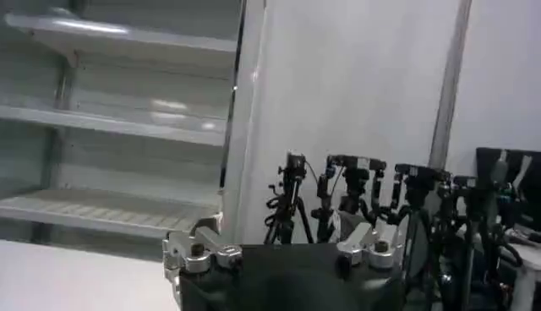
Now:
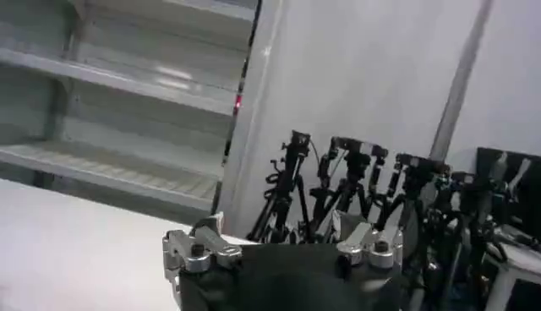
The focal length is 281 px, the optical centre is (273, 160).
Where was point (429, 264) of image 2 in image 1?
[443, 276]
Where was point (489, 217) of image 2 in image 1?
[498, 219]
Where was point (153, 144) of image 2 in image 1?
[150, 181]
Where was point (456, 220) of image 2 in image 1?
[464, 225]
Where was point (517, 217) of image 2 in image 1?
[528, 215]
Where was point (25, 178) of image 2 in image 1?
[24, 232]
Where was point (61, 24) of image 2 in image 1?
[52, 75]
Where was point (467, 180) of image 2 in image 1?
[469, 184]
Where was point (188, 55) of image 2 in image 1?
[177, 90]
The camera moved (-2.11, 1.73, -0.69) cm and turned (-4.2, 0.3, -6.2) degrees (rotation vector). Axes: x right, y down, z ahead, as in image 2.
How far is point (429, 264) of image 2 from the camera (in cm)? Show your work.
Match in image 1: (443, 276)
Lens distortion: small
Without the rotation = (443, 276) rotated by (4.2, -0.3, 6.2) degrees = (424, 269)
Disparity in x = 424 − 429 = -5 px, too small to triangulate
Depth by eye ≈ 105.5 cm
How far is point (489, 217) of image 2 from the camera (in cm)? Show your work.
Match in image 1: (498, 219)
Lens distortion: small
Without the rotation = (498, 219) rotated by (4.2, -0.3, 6.2) degrees = (486, 221)
Disparity in y = 221 − 217 = 4 px, too small to triangulate
Depth by eye ≈ 115.6 cm
